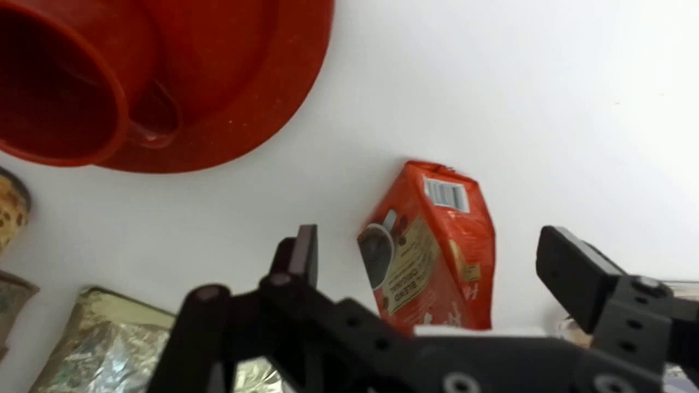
the red plate at x=290, y=82 observed depth	27.4 cm
straight-line distance the orange packet at x=434, y=248 to the cup at x=123, y=49	21.5 cm
the spot at pixel x=262, y=48 depth estimate	26.0 cm
the orange packet at x=434, y=248 z distance from camera	26.6 cm
farther item, the cup at x=123, y=49 vs the spot at pixel x=563, y=370	the cup at x=123, y=49
straight-line distance the spot at pixel x=456, y=213 to the red plate at x=290, y=82	14.8 cm
the spot at pixel x=168, y=231 distance from lens	36.7 cm
